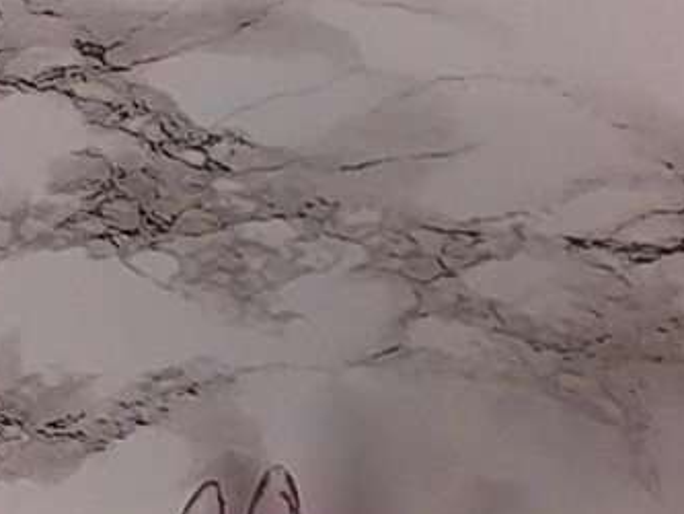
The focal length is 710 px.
Input: what's the real distance pixel (x=524, y=21) to pixel (x=604, y=169)
Report lengths in inches.
Output: About 1.7in
Input: i need the depth for pixel (x=206, y=441)
Report lengths in inches.
Output: About 6.3in
Input: Looking at this photo, what's the depth of pixel (x=584, y=473)? Report lengths in inches.
Output: About 5.5in
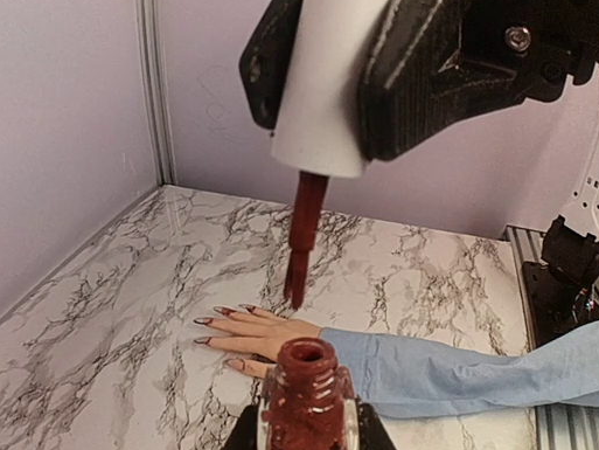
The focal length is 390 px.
Input: what's the real distance pixel (x=106, y=53) to pixel (x=413, y=249)
Report lengths in inches.
Output: About 25.2in
Input: i need the depth for pixel (x=137, y=341)
Report lengths in inches.
Output: About 17.9in
Input: Looking at this photo, what's the depth of pixel (x=106, y=53)? Report lengths in inches.
Output: About 24.1in
